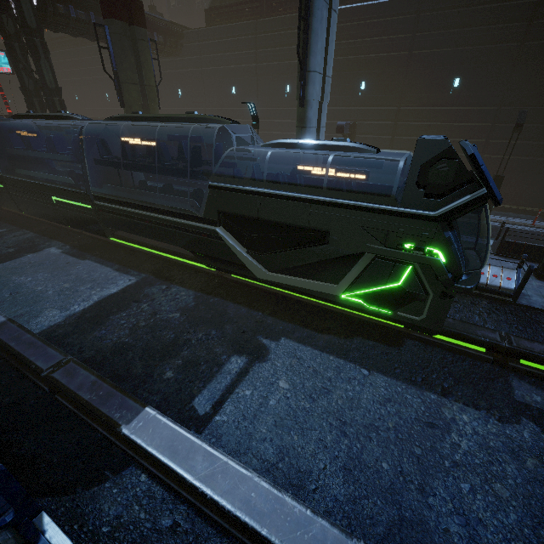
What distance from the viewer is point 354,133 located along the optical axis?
21.1 meters

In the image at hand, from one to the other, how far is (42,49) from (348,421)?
25.6 metres

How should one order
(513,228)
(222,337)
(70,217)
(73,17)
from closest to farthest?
(222,337) < (70,217) < (513,228) < (73,17)

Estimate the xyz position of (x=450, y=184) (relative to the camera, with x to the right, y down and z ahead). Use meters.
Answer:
(4.10, -2.01, 6.26)

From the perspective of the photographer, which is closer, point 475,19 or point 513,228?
point 513,228

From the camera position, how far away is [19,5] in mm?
15484

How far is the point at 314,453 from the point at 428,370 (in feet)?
13.7

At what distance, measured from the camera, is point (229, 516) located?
14.1 feet

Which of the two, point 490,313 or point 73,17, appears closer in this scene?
point 490,313

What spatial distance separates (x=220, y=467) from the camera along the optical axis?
4.81 metres

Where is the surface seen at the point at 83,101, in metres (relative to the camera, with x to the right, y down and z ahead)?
(-24.14, -21.85, 34.88)

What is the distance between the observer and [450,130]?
18859 mm

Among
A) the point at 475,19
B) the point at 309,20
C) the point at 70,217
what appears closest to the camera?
the point at 309,20

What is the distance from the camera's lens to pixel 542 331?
27.6 feet

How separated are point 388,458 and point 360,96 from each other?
23257 millimetres

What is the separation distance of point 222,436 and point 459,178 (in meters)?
7.82

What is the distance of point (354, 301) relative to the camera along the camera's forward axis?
840 cm

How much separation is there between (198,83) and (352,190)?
25933 millimetres

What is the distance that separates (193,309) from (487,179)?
29.7ft

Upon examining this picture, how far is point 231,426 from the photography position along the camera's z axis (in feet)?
20.3

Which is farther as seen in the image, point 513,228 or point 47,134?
point 47,134

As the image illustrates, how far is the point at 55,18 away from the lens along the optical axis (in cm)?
1717

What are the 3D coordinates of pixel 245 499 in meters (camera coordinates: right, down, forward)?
(-0.43, 3.68, 4.41)
